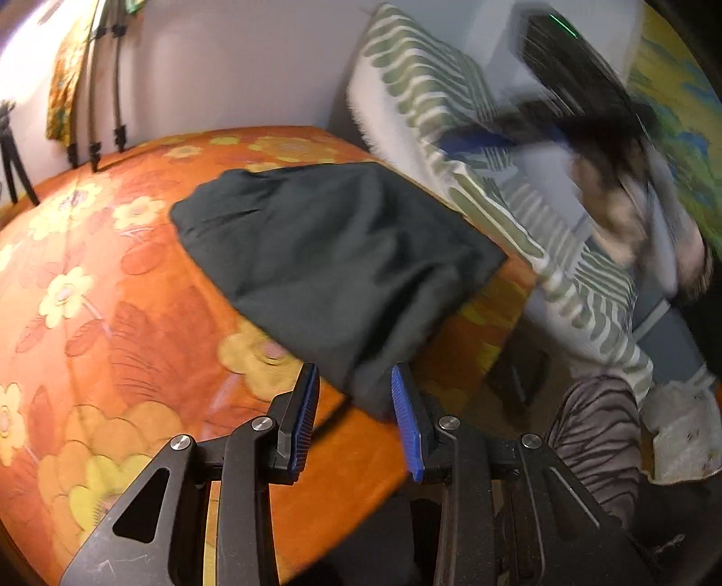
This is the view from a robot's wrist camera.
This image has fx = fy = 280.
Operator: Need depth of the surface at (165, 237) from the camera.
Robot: 219 mm
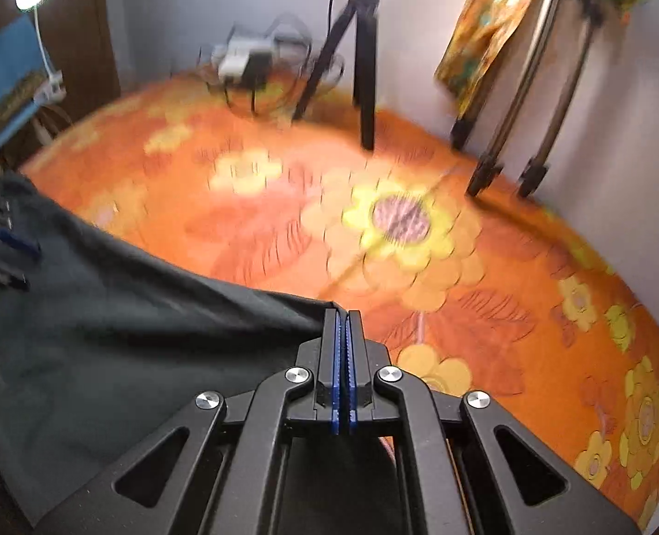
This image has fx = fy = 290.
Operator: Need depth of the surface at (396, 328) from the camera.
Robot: 184 mm
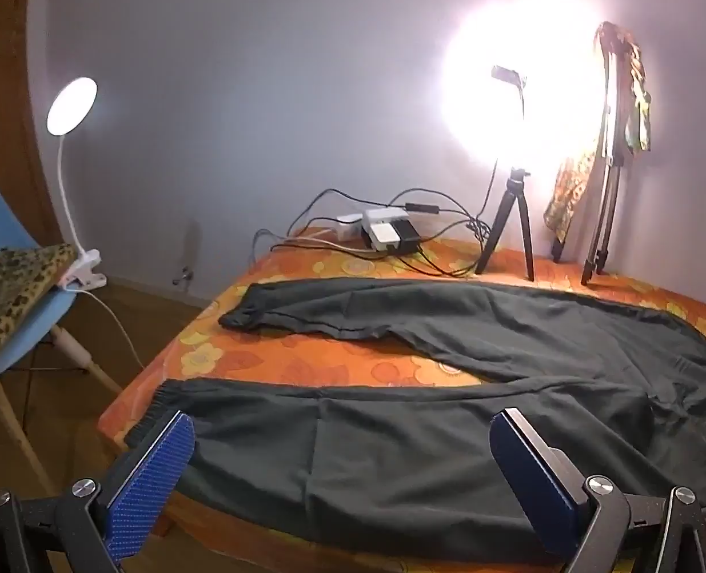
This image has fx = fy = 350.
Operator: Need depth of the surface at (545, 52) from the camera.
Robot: 455 mm
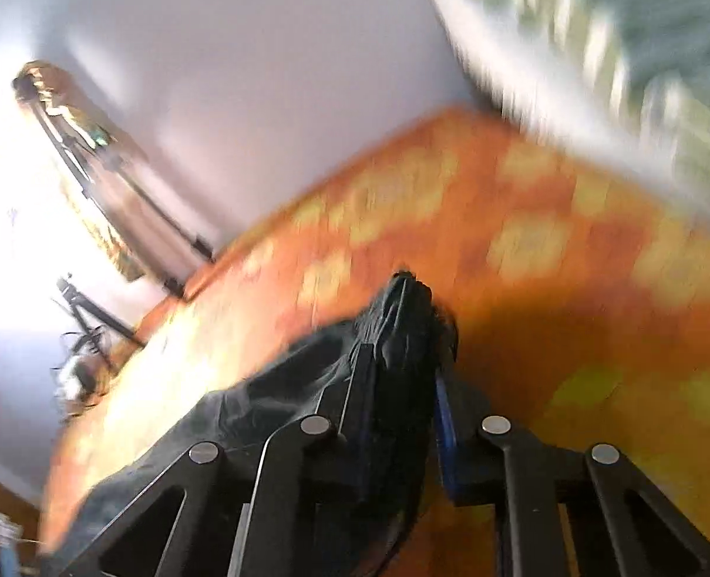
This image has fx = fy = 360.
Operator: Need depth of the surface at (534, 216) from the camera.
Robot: 259 mm
